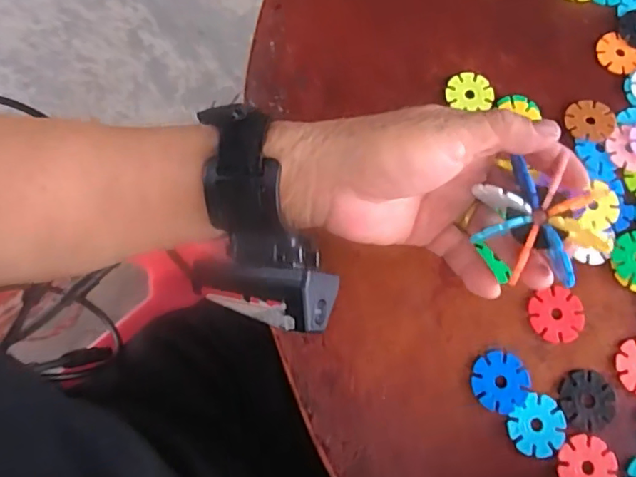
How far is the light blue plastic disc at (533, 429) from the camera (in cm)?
30.5
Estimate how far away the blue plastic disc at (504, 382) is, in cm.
31.2
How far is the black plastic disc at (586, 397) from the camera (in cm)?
31.0
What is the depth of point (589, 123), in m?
0.364
